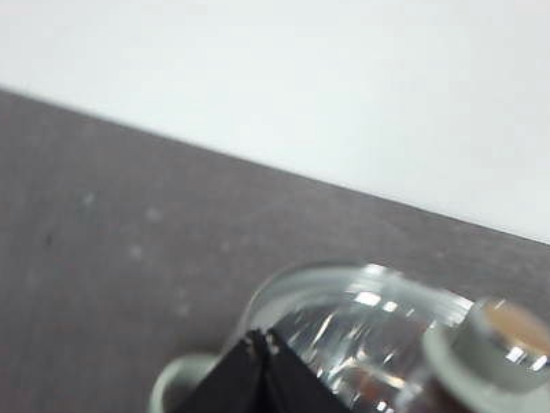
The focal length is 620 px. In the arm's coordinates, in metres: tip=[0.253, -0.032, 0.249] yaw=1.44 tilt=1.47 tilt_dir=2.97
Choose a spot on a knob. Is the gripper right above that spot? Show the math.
Knob: at (494, 362)
Going straight down, the gripper lands: below the picture
Gap right in the picture ≈ 0.134 m
Gap up in the picture ≈ 0.117 m
Picture right, in the arm's axes = (cos(yaw), sin(yaw)) = (cos(1.44), sin(1.44)) = (0.130, 0.991)
Picture up, in the arm's axes = (-sin(yaw), cos(yaw)) = (-0.991, 0.130)
Move = gap right × picture right + gap up × picture up = 0.134 × (0.130, 0.991) + 0.117 × (-0.991, 0.130) = (-0.099, 0.148) m
Target = tip + move = (0.253, -0.032) + (-0.099, 0.148) = (0.154, 0.116) m
Length of the move = √((-0.099)² + 0.148²) = 0.178 m
Lined up (within 0.02 m)? 0.178 ≥ 0.02, so no
